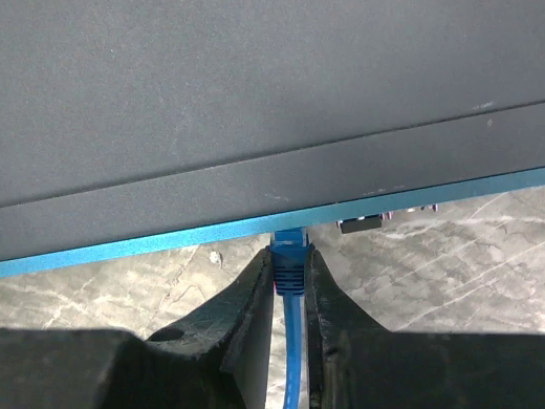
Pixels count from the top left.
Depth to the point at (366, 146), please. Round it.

Roughly 10 centimeters

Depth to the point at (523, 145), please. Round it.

Roughly 9 centimeters

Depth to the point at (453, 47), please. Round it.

Roughly 9 centimeters

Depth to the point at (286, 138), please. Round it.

Roughly 10 centimeters

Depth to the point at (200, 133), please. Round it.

Roughly 10 centimeters

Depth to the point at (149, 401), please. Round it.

Roughly 4 centimeters

